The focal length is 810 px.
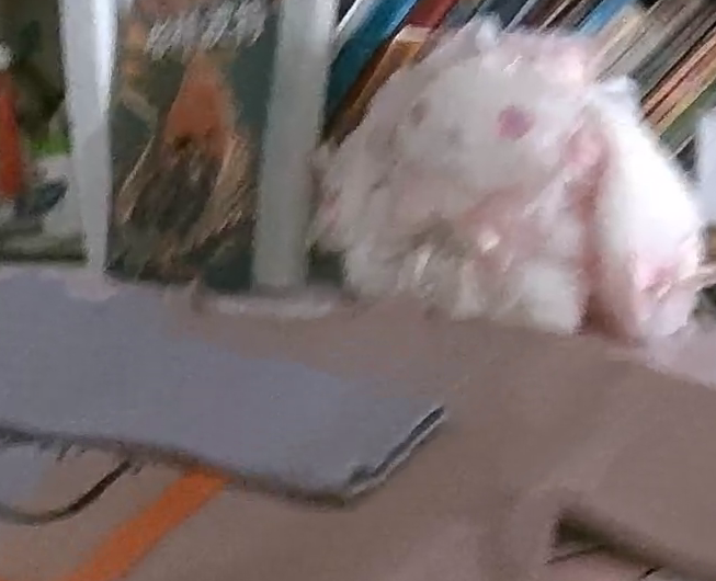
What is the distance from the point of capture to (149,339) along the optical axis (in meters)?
0.429

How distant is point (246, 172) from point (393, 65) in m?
0.147

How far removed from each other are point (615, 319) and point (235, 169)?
0.865ft

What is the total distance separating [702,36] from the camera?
0.521 m

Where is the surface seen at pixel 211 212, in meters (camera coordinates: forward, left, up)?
(0.551, 0.100, 0.054)

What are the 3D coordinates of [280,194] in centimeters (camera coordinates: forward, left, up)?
(53.5, 5.1, 6.3)

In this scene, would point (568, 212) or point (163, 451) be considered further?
point (568, 212)

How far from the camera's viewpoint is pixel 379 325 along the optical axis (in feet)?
1.482

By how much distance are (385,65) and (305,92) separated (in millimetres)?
80

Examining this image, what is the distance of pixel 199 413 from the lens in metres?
0.339

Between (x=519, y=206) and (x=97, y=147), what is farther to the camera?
(x=97, y=147)

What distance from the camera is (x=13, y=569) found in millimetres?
245

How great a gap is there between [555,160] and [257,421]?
20.9cm

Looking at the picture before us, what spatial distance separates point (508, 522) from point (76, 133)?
52.2cm

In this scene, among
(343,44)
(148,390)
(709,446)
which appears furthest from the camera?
(343,44)

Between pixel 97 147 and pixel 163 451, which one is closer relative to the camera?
pixel 163 451

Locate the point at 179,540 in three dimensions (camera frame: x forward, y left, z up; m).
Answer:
(0.259, 0.061, -0.082)

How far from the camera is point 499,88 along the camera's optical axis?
43.4cm

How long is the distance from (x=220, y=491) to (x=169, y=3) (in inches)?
16.79

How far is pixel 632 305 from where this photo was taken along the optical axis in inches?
16.17

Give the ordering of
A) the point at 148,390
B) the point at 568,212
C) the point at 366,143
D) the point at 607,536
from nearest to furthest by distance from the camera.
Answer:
the point at 607,536, the point at 148,390, the point at 568,212, the point at 366,143

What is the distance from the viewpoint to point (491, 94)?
435 mm

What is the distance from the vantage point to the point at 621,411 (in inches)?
13.25
